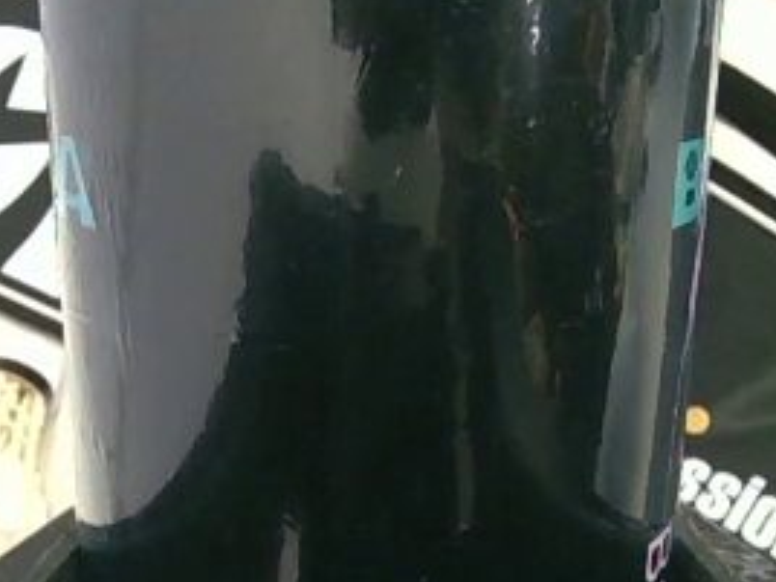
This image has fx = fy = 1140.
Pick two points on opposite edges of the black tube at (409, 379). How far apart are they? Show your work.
True span ≈ 5.9 cm
Opposite edges: (70, 379), (681, 379)
Span in pixels = 681 - 70 = 611 px
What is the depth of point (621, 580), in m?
0.11
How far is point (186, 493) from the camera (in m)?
0.10
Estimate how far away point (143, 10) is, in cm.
9.0
